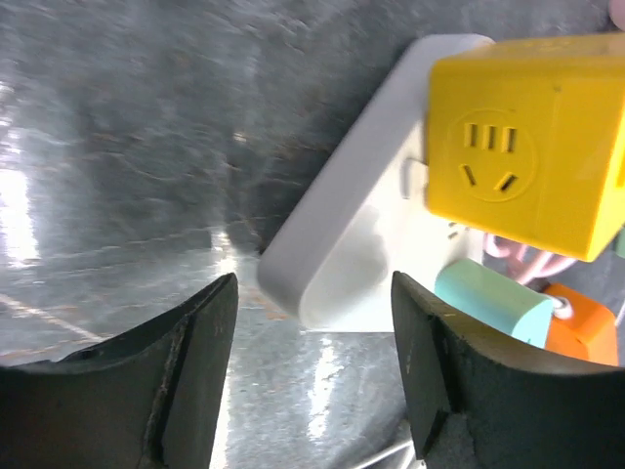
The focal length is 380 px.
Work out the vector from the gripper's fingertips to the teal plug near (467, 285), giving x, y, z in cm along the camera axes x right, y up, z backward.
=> (6.7, -0.3, -1.8)
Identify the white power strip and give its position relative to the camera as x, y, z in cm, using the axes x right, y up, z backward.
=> (1.5, 0.4, -13.5)
